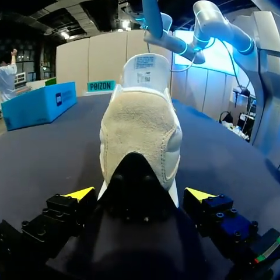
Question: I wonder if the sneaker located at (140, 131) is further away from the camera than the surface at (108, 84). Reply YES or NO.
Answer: NO.

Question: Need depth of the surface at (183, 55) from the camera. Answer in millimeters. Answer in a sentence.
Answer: The estimated depth of the surface at (183, 55) from the camera is 526 millimeters.

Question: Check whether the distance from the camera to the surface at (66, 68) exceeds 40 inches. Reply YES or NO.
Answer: YES.

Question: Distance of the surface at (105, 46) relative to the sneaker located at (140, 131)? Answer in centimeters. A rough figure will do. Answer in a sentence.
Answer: distance from the sneaker located at (140, 131) to the surface at (105, 46) is roughly 251 centimeters

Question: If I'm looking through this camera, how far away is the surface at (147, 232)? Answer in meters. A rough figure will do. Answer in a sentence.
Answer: From the lens, the surface at (147, 232) is about 0.10 meters away.

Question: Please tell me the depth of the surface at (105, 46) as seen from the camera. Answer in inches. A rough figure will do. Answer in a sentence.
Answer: The camera sees the surface at (105, 46) at a depth of 69 inches.

